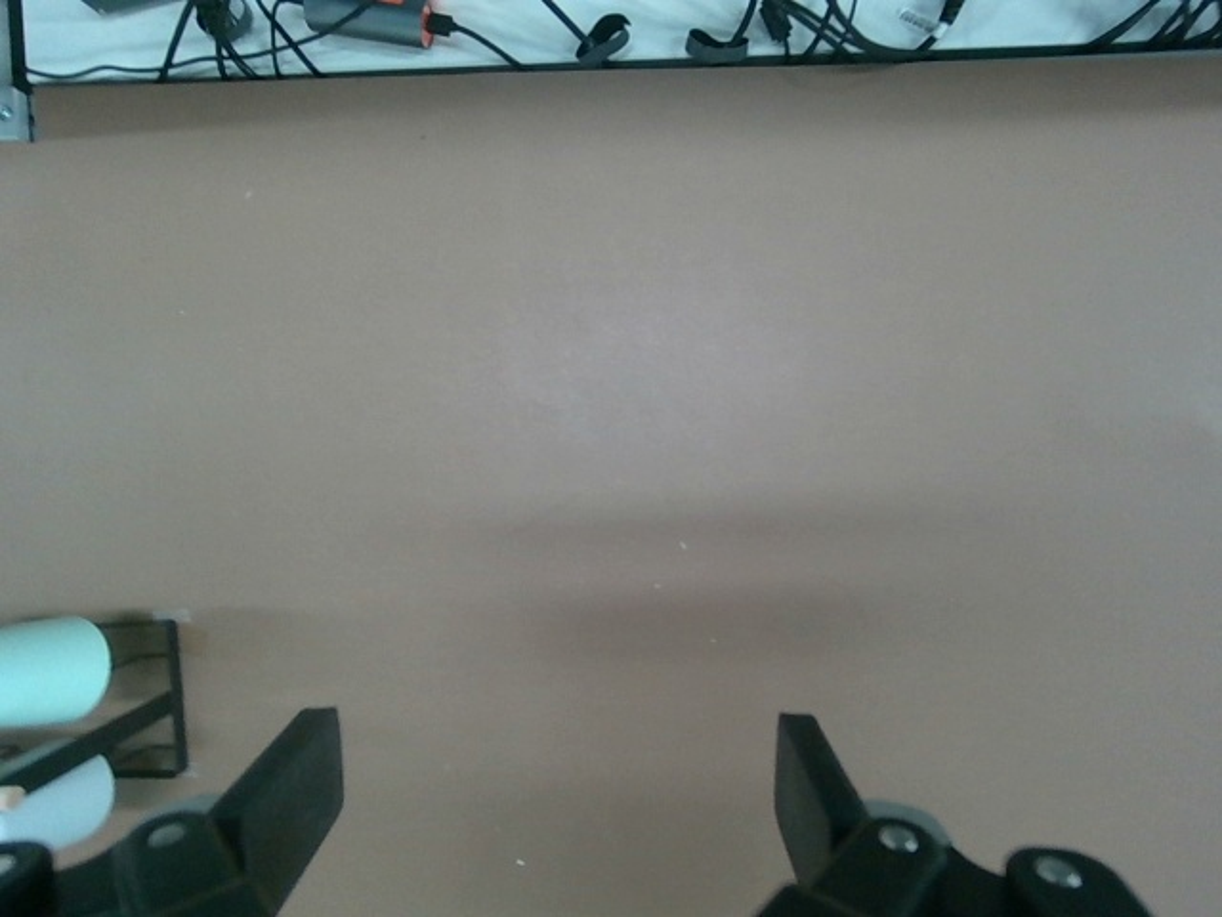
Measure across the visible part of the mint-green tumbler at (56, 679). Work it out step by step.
Physical size ~ 7.3 cm
Edges: (56, 619), (56, 725)
Size in the image = 725 - 619 = 106 px
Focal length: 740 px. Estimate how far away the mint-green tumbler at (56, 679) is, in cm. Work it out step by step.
Distance from the camera = focal length * physical size / size in the image = 740 * 7.3 / 106 = 51.0 cm
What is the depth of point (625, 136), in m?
0.573
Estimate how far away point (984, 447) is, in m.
0.571
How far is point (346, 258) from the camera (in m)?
0.591
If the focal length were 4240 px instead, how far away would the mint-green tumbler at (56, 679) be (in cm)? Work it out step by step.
Distance from the camera = focal length * physical size / size in the image = 4240 * 7.3 / 106 = 292.0 cm
